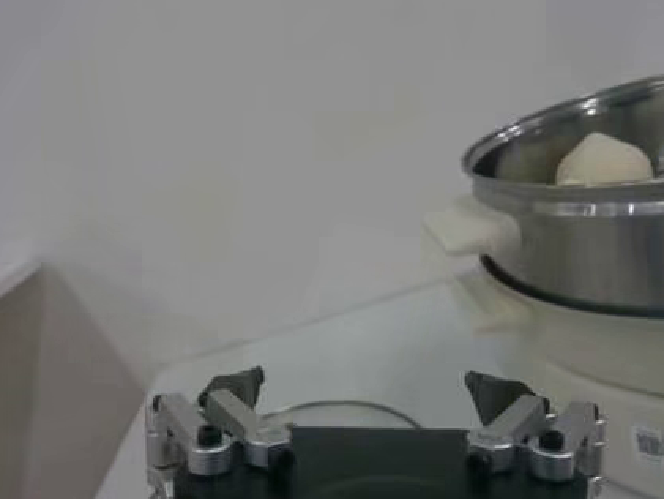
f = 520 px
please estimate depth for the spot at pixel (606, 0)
582 millimetres
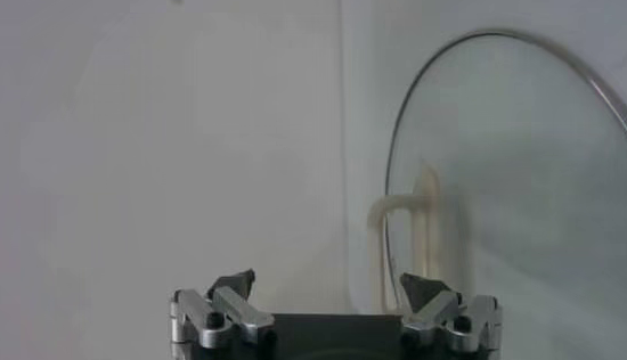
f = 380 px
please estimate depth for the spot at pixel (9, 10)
465 millimetres
